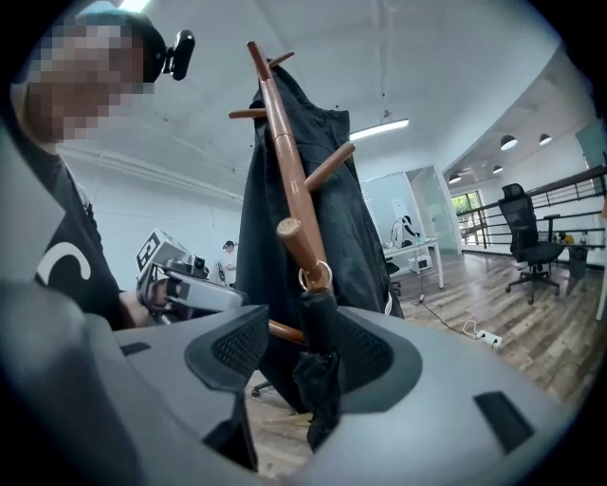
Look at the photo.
How far does the camera sit from the surface at <418, 308>? Reply in plain English.
Roughly 139.9 centimeters from the viewpoint.
What's the as-the-crow-flies distance from the stand seen at <281, 122> to the surface at <268, 195>? Reply in plain English.
My estimate is 11.8 centimeters.
